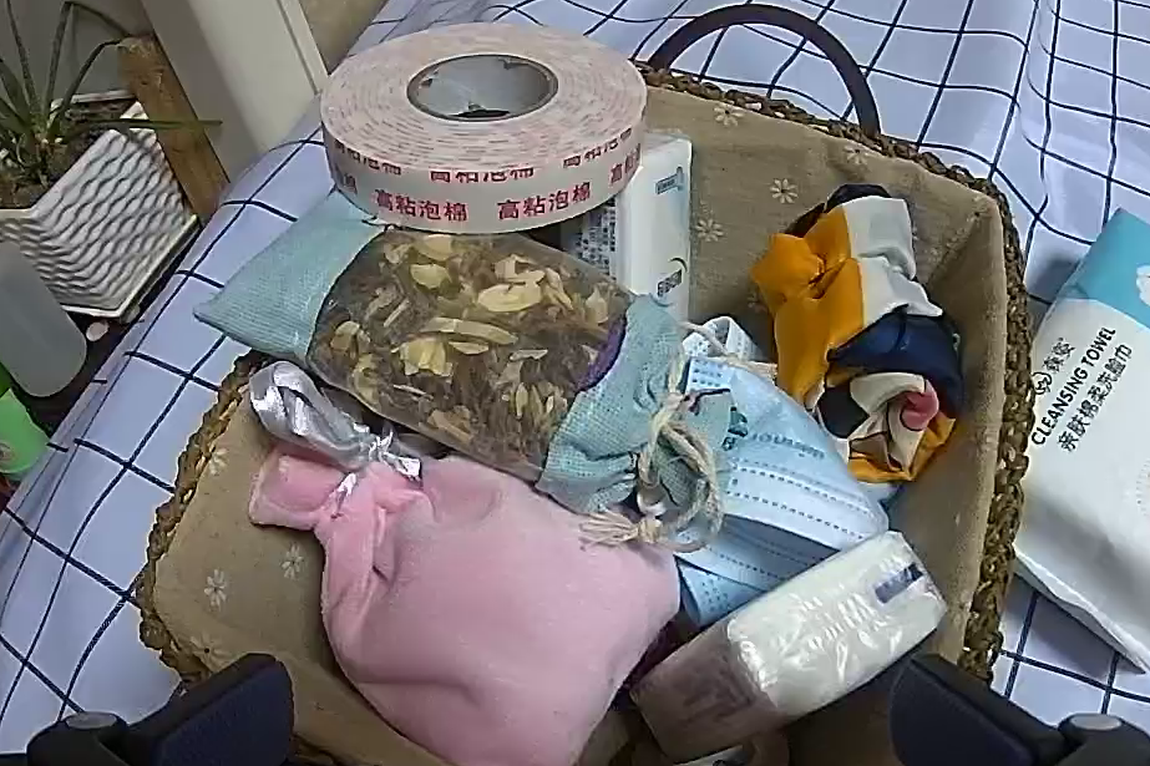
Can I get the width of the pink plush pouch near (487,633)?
6.1 cm

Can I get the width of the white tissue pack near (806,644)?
2.6 cm

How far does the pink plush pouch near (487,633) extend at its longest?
9.8 cm

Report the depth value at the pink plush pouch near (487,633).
19.6 cm

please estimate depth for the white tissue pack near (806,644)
18.6 cm

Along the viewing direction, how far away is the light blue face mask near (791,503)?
22.3 cm

